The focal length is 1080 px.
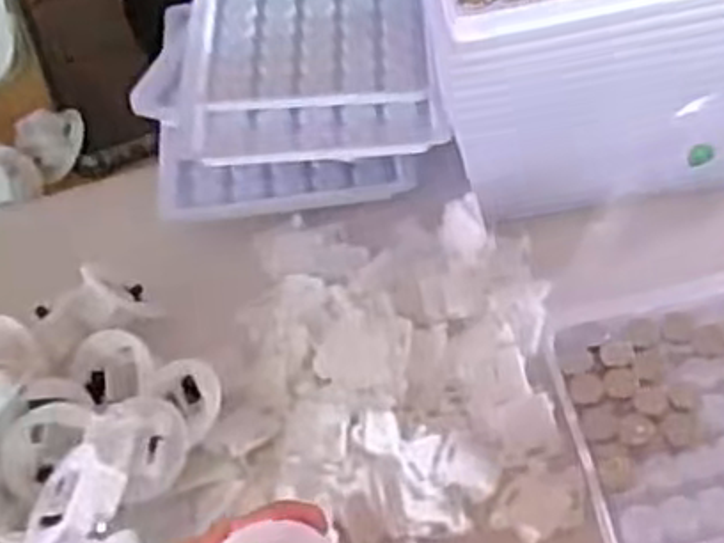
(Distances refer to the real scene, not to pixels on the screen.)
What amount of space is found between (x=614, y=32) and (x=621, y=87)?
0.063 ft

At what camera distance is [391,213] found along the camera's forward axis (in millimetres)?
417

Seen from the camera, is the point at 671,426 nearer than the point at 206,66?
Yes

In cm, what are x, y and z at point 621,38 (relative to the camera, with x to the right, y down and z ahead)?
(8.4, -7.6, 34.3)

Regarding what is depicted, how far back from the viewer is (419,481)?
33.7 cm

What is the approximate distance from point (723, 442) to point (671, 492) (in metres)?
0.024

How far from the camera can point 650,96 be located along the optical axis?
35.3 centimetres

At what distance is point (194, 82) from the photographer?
40.7cm

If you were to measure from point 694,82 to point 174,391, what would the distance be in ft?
0.656

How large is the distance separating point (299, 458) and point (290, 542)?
3.21 inches

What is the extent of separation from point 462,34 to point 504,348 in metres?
0.105

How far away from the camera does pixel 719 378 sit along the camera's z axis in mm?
346

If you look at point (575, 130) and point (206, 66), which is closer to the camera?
point (575, 130)

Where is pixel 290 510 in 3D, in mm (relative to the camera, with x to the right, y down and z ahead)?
(-17, 58, 268)

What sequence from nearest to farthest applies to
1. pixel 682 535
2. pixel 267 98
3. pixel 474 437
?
pixel 682 535, pixel 474 437, pixel 267 98

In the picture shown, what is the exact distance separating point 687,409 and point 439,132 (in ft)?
0.427

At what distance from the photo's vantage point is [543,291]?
0.378m

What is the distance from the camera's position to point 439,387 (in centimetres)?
36.7

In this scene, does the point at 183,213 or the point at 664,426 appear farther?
the point at 183,213

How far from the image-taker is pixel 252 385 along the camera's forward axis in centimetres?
37.4

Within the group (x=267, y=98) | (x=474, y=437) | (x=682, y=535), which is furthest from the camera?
(x=267, y=98)

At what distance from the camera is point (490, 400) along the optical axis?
354 millimetres

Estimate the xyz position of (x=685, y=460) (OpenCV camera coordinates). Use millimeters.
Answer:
(101, 59, 330)
